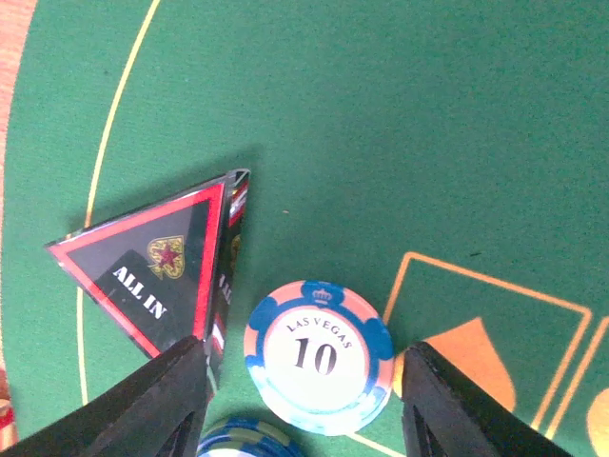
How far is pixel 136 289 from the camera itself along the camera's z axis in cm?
10.4

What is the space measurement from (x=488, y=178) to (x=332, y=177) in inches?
1.42

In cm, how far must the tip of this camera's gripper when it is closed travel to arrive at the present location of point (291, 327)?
0.9

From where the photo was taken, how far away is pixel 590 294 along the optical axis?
8.2cm

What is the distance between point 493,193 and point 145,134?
3.69 inches

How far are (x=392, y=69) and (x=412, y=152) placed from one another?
0.020 m

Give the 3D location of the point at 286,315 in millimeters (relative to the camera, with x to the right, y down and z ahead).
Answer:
(-5, 23, 97)

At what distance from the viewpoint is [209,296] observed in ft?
0.325

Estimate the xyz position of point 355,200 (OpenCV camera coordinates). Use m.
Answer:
(0.013, -0.007, 0.093)

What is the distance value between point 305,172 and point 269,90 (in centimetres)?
2.3

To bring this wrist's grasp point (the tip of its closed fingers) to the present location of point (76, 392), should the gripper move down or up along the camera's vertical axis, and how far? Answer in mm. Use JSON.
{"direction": "down", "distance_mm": 25}

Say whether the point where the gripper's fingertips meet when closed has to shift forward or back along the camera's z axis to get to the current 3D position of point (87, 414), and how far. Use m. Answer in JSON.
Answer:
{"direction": "back", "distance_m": 0.041}

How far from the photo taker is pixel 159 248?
3.93 inches

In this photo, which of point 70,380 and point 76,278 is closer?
point 76,278

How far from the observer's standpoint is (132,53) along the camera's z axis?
0.104 meters

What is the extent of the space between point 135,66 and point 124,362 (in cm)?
9.3

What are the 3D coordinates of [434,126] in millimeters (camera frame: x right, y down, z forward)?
(30, -23, 86)

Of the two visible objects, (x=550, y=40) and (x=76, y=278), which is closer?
(x=550, y=40)

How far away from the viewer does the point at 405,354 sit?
9.5 cm

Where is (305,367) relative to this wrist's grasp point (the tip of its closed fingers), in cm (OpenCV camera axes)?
(-0.1, 0.3, 0.3)

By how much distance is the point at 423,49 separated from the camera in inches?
3.29

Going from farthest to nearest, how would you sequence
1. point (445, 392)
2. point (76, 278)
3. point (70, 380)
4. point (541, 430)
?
point (70, 380)
point (76, 278)
point (541, 430)
point (445, 392)

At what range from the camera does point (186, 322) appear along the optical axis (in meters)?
0.101

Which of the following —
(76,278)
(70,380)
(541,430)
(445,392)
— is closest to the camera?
(445,392)

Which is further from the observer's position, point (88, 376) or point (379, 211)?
point (88, 376)

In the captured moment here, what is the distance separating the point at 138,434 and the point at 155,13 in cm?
10.1

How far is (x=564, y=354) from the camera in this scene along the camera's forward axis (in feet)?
0.280
